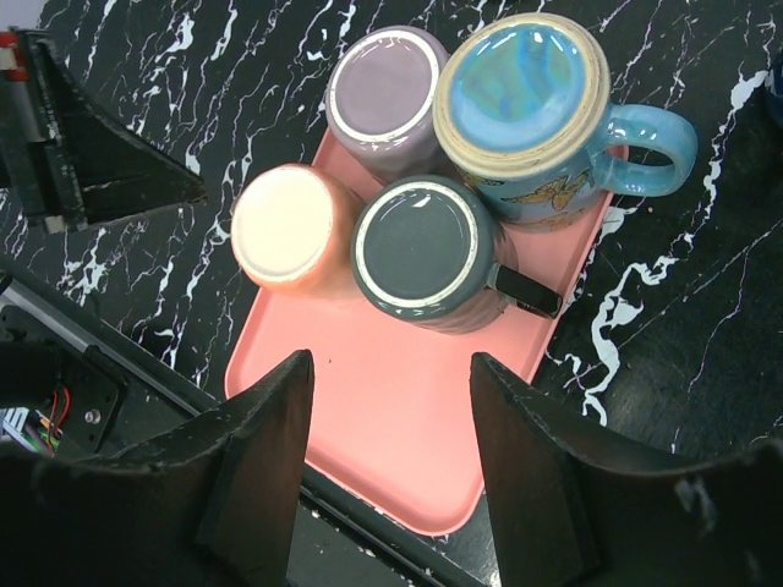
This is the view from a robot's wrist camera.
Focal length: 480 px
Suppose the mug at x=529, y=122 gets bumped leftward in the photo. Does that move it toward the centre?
yes
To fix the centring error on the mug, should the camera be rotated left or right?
right
